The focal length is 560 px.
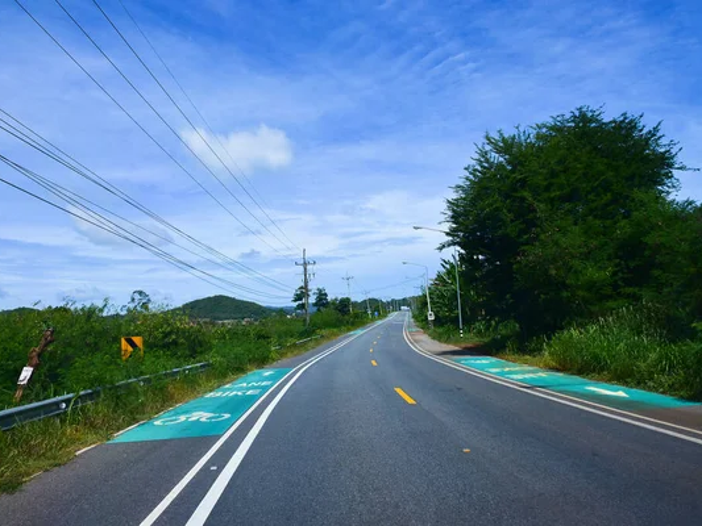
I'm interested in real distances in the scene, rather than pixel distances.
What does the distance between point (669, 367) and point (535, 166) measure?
13944mm

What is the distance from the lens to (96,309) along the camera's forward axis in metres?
17.8

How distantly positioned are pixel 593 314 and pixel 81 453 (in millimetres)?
19074

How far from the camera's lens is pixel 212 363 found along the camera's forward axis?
21416 mm

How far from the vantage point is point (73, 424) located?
10.2 m

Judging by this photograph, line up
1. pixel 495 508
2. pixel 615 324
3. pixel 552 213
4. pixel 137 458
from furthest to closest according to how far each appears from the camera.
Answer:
pixel 552 213
pixel 615 324
pixel 137 458
pixel 495 508

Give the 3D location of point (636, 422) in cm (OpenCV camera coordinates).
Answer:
(446, 250, 869)

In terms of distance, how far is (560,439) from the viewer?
303 inches

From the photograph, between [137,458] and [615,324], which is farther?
[615,324]

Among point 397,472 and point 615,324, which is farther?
point 615,324

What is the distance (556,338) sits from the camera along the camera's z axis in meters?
20.0

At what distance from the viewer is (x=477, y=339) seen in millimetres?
37956

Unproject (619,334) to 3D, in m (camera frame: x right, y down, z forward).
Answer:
(8.08, 2.16, 16.76)

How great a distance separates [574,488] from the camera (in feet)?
18.1

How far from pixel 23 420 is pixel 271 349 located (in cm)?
2389

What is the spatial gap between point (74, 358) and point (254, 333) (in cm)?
2157

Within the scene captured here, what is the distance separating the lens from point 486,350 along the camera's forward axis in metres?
29.1

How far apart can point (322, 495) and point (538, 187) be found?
2139cm

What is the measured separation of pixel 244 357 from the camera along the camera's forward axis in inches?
982

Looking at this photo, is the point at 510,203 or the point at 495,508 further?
the point at 510,203

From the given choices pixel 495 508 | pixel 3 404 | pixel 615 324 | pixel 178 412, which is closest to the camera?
pixel 495 508

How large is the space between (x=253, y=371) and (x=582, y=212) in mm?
16389

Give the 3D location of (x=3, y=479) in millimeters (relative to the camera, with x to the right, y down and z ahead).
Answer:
(-4176, 2604, 6882)
